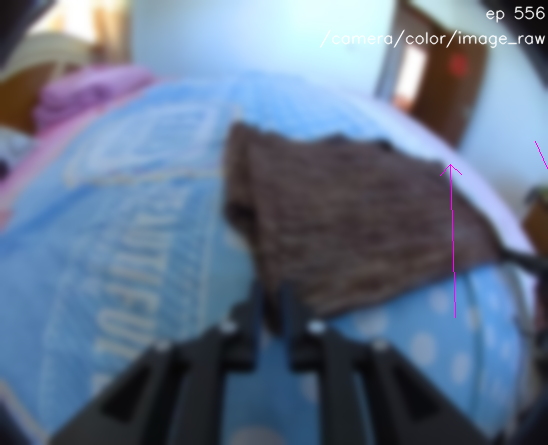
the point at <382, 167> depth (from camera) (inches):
10
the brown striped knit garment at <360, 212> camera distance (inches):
7
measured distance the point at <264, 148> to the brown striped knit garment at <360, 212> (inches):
5
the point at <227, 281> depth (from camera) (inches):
5
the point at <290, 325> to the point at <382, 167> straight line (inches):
10
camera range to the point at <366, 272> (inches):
6
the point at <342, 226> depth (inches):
7
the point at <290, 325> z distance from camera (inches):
3
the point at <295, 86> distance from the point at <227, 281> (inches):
33
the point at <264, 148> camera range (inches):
9
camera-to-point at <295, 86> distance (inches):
27
